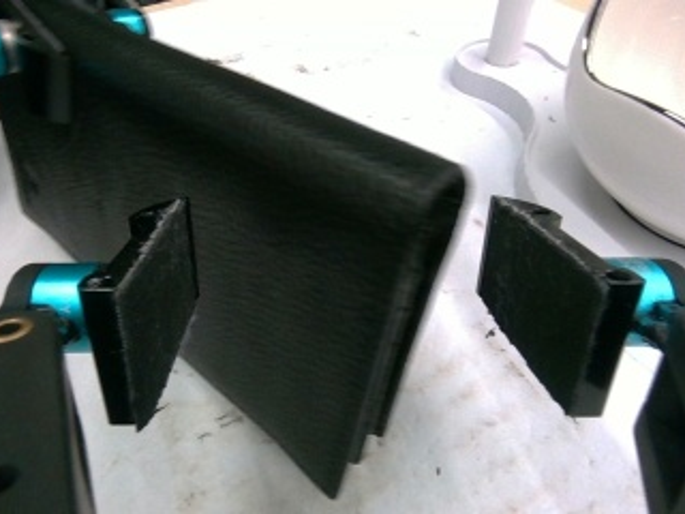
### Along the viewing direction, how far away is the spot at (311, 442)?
The estimated depth of the spot at (311, 442) from the camera is 13.4 cm.

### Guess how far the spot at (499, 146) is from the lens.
The spot at (499, 146) is at a depth of 25.9 cm.

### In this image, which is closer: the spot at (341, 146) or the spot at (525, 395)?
Between the spot at (341, 146) and the spot at (525, 395), the one closer to the camera is the spot at (341, 146).

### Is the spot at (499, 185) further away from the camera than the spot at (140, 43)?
Yep

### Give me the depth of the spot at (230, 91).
Relative to the camera, the spot at (230, 91) sits at a depth of 11.1 cm.

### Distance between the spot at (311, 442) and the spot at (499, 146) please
Going straight from the spot at (311, 442) to the spot at (499, 146) covers 19.2 cm.

